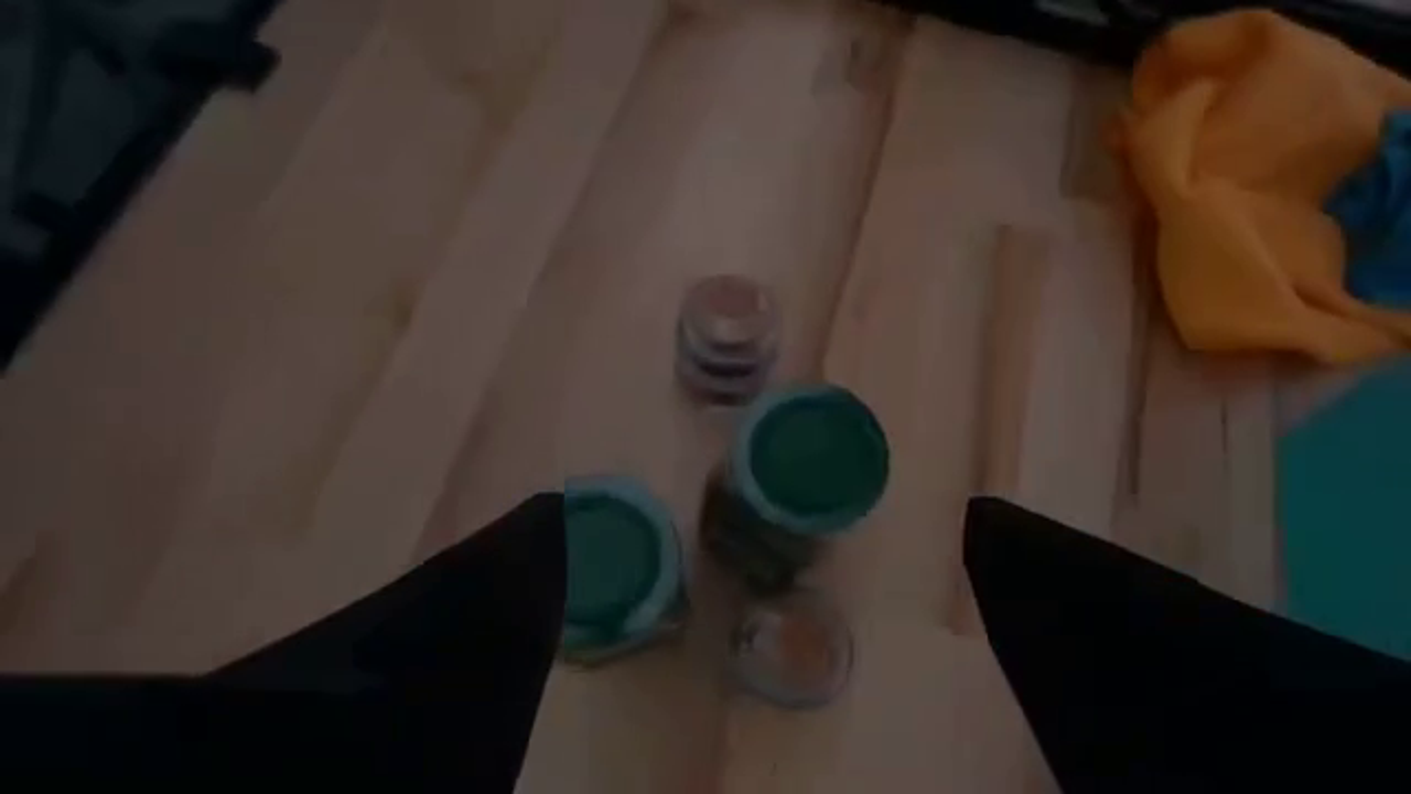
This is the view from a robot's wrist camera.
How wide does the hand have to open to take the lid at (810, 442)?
about 4.2 centimeters
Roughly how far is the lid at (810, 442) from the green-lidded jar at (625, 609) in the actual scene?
about 6.6 centimeters
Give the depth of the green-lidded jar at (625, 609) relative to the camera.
about 17.9 centimeters
